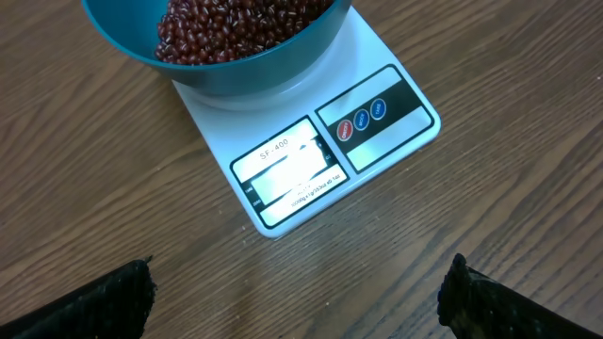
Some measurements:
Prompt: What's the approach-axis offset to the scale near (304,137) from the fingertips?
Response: 13.6 cm.

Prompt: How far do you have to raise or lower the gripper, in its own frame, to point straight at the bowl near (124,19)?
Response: 7.4 cm up.

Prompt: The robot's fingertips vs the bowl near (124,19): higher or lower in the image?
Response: Lower.

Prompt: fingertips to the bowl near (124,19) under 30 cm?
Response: Yes.

